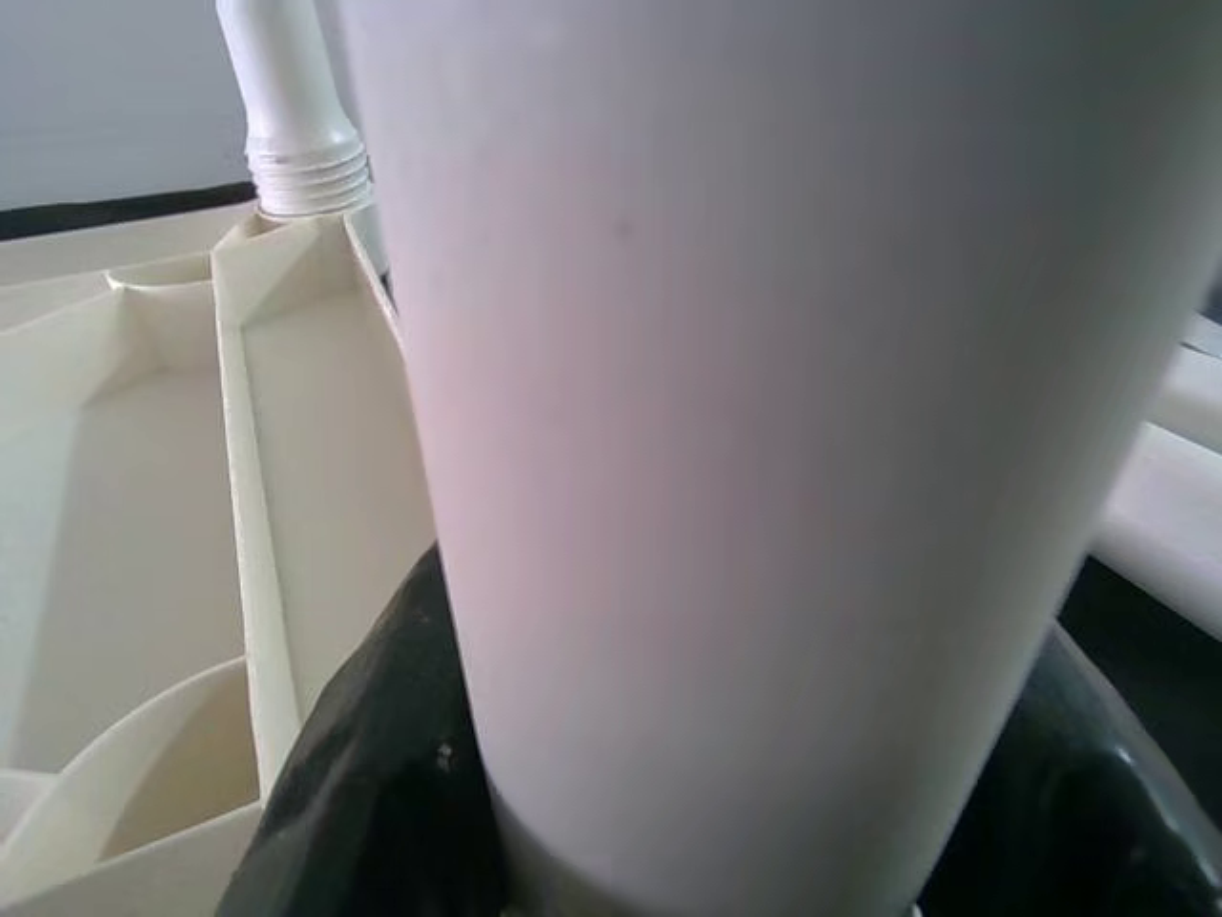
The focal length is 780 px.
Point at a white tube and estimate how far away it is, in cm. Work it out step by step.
Location: (308, 161)
Edges: (247, 112), (337, 94)
Span in the image = √((337 - 247)² + (112 - 94)²) = 92 px
Actual span ≈ 3.5 cm
Distance = focal length · actual span / span in the image = 780 · 3.5 / 92 = 29.7 cm
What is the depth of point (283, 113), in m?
0.281
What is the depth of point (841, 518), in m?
0.050
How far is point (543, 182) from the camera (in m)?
0.044
